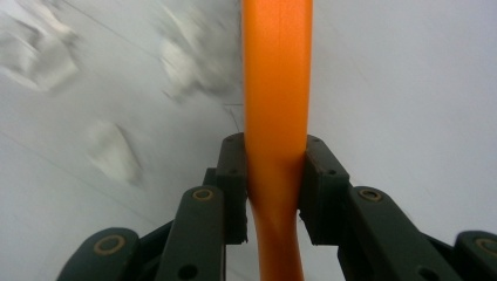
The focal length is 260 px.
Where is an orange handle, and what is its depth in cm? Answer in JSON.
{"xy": [276, 117], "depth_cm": 8.4}
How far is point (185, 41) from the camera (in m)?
0.152
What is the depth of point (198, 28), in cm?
15.1
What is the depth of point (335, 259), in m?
0.165
